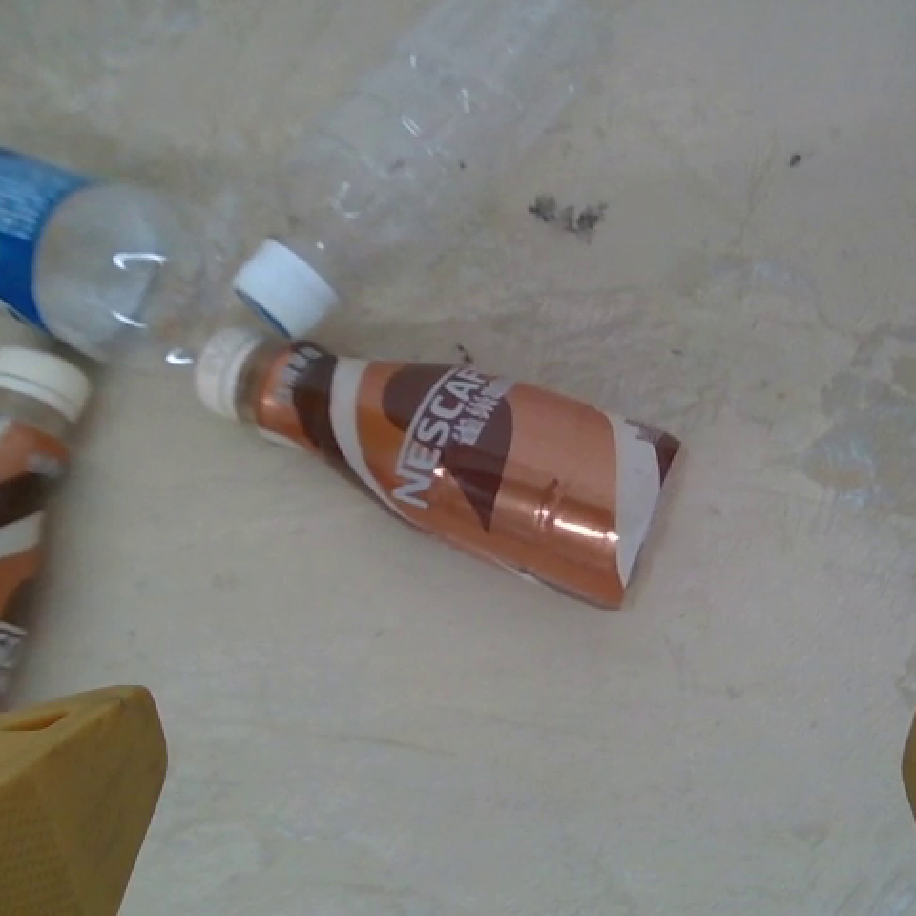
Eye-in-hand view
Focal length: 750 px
Operator: Suppose wrapping paper unrolled sideways across the frame reached the brown-labelled bottle seen at column 529, row 478 first and the white cap seen at column 33, row 373 second. Which edge, left or right, did it start at? Return JSON.
Robot: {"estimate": "right"}
Operator: Imagine looking back at the camera from the far side of the scene. Would the brown-labelled bottle seen at column 529, row 478 be on your left or right compared to the white cap seen at column 33, row 373? Return JSON.
Robot: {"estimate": "left"}
